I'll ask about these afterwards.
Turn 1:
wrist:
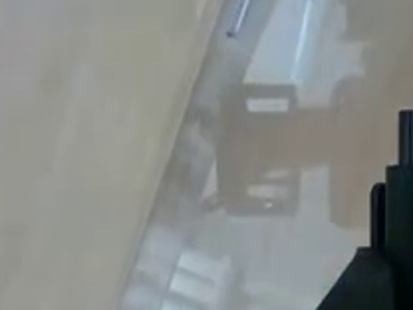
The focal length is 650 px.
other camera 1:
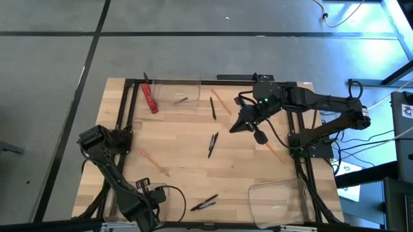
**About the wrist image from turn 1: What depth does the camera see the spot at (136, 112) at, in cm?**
15.9

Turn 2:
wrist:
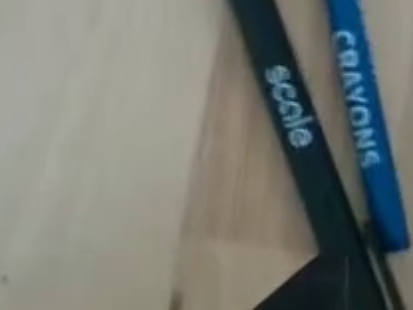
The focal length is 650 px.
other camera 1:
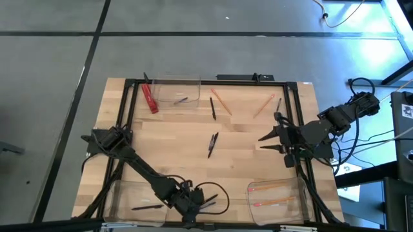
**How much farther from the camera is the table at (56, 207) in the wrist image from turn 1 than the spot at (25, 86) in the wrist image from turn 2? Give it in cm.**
2.4

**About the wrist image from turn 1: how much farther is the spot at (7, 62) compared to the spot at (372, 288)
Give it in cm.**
8.2

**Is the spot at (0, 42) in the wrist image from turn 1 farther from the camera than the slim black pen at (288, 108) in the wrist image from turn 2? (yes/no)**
Yes.

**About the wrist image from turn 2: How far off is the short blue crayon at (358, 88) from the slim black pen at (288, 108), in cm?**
1.7

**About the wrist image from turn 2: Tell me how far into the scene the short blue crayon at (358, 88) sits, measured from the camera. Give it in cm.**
14.3

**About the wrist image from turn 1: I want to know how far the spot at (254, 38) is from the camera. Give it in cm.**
14.7

